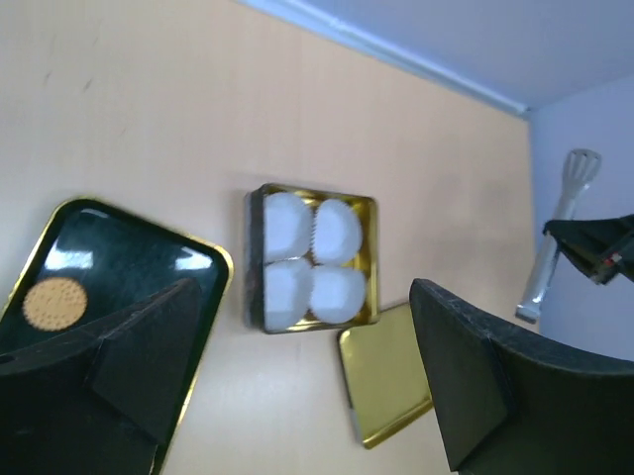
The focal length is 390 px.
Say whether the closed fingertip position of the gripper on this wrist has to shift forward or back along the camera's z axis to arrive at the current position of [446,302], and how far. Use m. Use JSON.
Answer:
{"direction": "back", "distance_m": 0.037}

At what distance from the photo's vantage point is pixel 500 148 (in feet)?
2.60

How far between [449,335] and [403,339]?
0.52 metres

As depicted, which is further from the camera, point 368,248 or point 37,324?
point 368,248

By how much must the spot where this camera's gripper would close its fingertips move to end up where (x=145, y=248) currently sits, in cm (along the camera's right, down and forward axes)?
(-18.0, -1.0, 26.1)

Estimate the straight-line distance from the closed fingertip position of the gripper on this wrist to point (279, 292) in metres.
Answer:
0.34

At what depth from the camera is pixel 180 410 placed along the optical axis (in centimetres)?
40.7

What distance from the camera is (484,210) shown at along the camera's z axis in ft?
2.45

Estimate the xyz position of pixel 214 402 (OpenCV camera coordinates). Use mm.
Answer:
(-120, 182, 440)

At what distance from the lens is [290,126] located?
0.52 metres

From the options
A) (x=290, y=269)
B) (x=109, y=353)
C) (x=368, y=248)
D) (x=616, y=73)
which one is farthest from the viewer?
(x=616, y=73)

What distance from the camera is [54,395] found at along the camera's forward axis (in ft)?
0.23

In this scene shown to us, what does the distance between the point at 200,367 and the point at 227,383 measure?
0.04m

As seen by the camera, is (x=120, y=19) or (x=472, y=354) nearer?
(x=472, y=354)

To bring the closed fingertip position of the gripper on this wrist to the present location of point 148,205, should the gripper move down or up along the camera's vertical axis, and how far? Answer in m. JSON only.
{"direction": "up", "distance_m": 0.057}

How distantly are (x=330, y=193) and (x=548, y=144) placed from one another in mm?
617

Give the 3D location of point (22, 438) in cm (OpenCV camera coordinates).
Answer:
(-4.9, 3.2, 6.3)

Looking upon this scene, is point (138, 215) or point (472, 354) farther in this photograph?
point (138, 215)

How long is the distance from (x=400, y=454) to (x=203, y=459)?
309mm

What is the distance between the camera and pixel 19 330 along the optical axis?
34.7 centimetres

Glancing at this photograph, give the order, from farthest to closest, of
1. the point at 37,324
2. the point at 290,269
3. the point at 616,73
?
the point at 616,73
the point at 290,269
the point at 37,324

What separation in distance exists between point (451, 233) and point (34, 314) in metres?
0.60

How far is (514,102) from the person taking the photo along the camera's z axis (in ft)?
2.75

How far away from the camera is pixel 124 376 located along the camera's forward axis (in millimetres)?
92

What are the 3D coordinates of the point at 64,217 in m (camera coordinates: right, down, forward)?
(-0.245, -0.025, 0.370)

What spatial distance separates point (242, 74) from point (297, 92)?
3.18 inches

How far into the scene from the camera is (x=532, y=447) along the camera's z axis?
0.224ft
